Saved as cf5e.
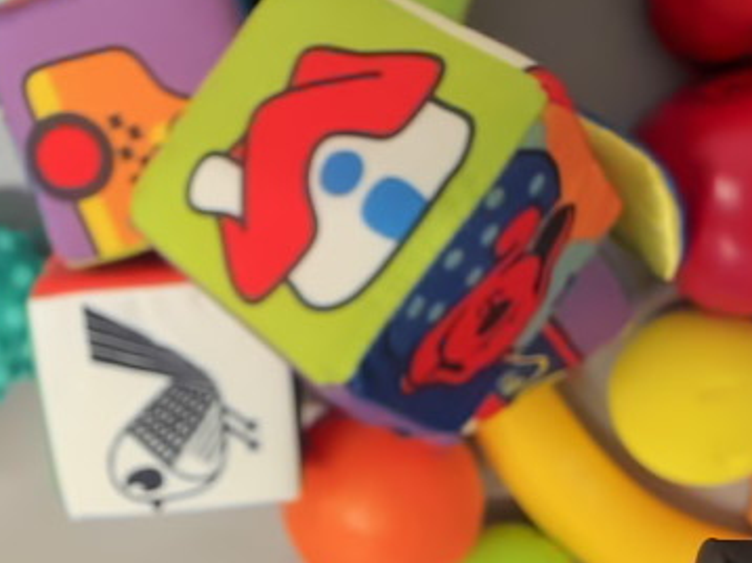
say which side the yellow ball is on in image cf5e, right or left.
right
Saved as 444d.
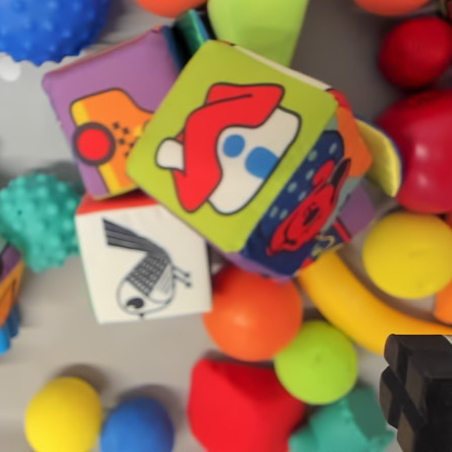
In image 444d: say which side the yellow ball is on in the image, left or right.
left
